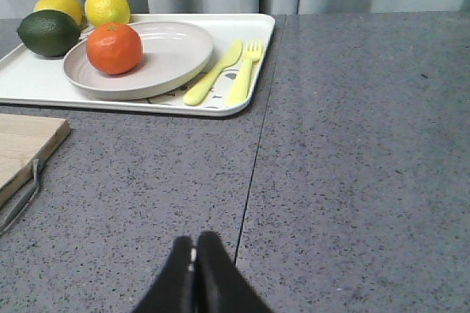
- Report the point-to-point distance between the orange at 114,44 and the white tray at 26,79. Report lengths in mm. Roughly is fine. Say it as you would aloud.
- one hundred forty-seven millimetres
- How far is the plate at 178,49 located from the yellow knife at 195,96 in mm? Roughly is fine. Say it as you would aloud.
- one hundred forty millimetres
- Would the orange at 114,44 go between two walls 50 millimetres apart? (Y/N)
- N
